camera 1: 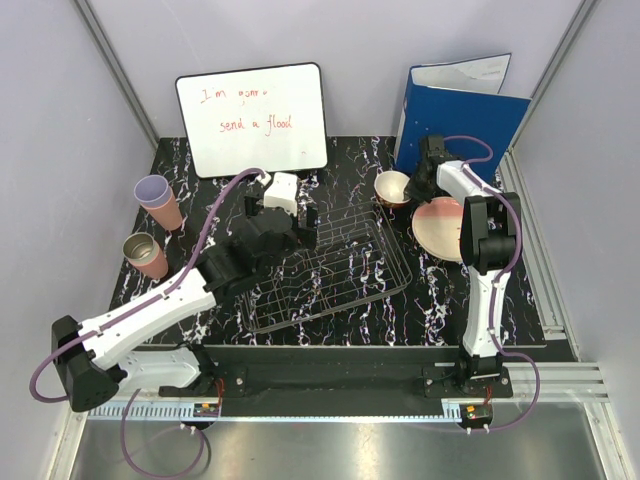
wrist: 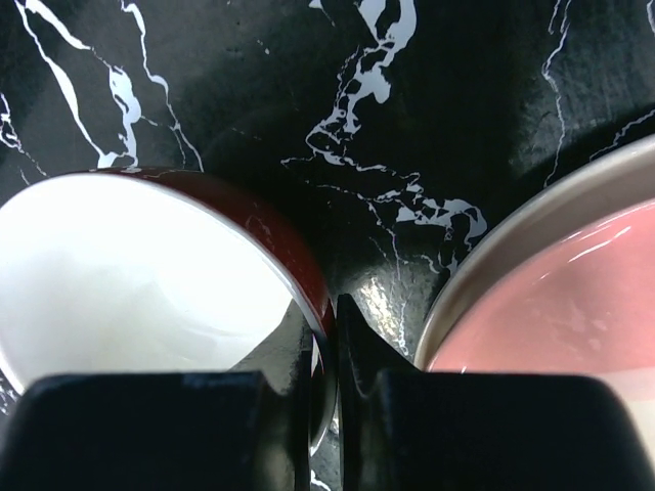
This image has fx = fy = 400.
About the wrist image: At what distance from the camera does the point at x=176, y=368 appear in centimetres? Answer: 16.9 centimetres.
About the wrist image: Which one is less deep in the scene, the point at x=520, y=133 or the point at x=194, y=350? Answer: The point at x=520, y=133.
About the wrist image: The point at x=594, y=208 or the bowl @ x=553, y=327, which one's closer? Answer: The point at x=594, y=208.
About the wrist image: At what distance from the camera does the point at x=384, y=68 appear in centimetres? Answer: 12.6 centimetres.
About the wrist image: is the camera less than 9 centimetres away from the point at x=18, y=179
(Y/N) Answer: N.
